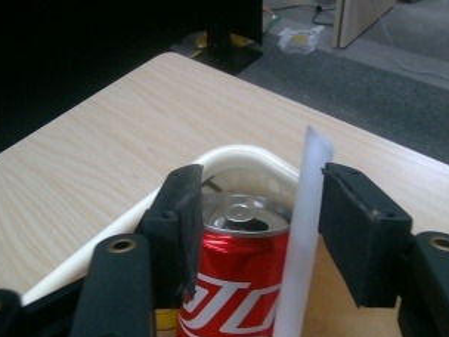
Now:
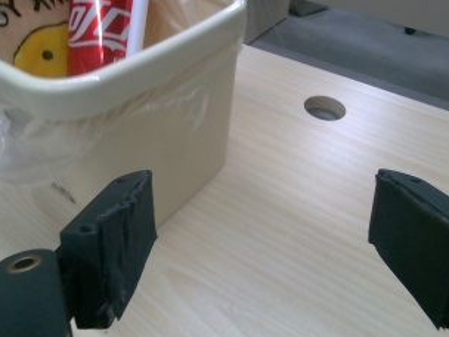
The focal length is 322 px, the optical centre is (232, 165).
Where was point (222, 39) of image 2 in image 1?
out of view
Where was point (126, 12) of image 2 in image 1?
[272, 287]
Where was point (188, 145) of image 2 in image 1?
out of view
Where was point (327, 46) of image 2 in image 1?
[448, 40]
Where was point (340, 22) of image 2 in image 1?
out of view
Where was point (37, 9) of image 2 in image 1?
hidden
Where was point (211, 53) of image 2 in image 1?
out of view
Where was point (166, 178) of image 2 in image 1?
out of view
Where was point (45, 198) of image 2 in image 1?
out of view
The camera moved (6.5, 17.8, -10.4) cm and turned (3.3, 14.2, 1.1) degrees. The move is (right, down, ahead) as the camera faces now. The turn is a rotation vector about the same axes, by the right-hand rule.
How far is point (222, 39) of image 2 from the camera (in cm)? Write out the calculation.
In image 1: out of view, so can't triangulate
Depth ≈ 19.8 cm
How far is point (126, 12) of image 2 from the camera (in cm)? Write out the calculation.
In image 1: (272, 287)
Lens distortion: small
With the camera's turn undone = (272, 287) rotated by (-3.3, -14.2, -1.1) degrees = (194, 309)
Shift in y = 309 - 12 = 297 px
Pixels from centre = 309 - 165 = 144 px
Depth = (focal length * move down - pixels from centre * move ahead) / shift = (322 * 17.8 - 144 * (-10.4)) / 297 = (5731.6 - (-1497.6)) / 297 = 7229.2 / 297 = 24.3 cm
